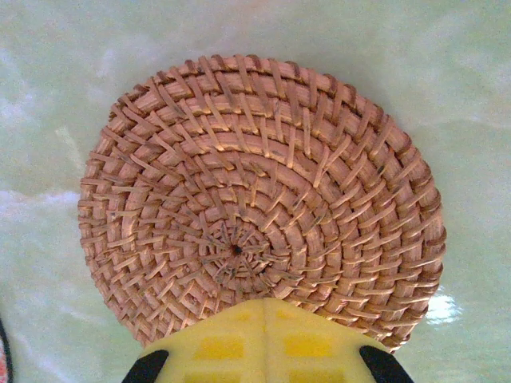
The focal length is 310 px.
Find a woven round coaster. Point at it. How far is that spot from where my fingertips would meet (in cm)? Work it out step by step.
Where the fingertips would meet: pixel (263, 313), depth ≈ 9.3 cm
Woven round coaster: pixel (245, 179), depth ≈ 8.0 cm
Forward = object depth − fingertip depth = 8.0 − 9.3 = -1.3 cm
Right of the fingertips ≈ -0.5 cm
Down from the fingertips ≈ -4.0 cm
Total distance = √(forward² + right² + down²) = √((-1.3)² + (-0.5)² + (-4.0)²) = 4.2 cm
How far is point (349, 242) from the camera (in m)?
0.081
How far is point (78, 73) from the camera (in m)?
0.087
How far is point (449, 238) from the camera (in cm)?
8.2
